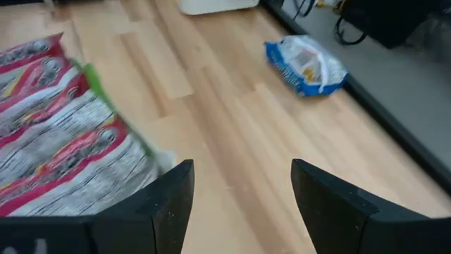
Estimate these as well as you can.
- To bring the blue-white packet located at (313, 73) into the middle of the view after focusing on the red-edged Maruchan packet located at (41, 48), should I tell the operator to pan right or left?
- right
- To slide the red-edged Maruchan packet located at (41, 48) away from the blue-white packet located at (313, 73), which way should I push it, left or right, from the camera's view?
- left
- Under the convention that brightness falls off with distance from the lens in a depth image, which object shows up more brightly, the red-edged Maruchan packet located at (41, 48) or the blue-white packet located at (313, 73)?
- the red-edged Maruchan packet
